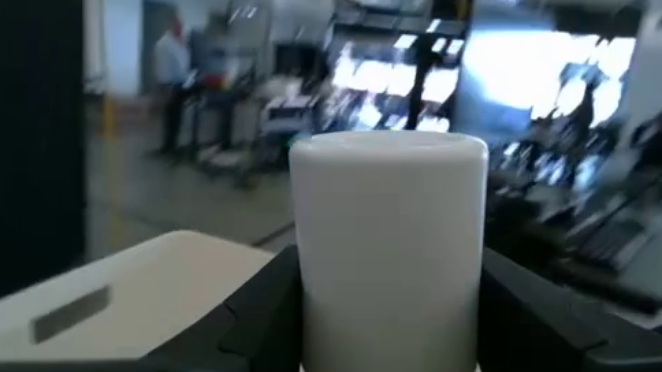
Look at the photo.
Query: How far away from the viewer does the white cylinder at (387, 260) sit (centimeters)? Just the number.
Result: 7.9
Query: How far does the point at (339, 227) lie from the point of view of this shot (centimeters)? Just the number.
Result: 8.0
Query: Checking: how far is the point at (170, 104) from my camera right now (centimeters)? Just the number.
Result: 384.5
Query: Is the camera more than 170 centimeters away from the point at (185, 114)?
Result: Yes
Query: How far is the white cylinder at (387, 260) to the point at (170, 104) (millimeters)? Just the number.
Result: 4082
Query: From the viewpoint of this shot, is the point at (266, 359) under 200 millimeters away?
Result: Yes
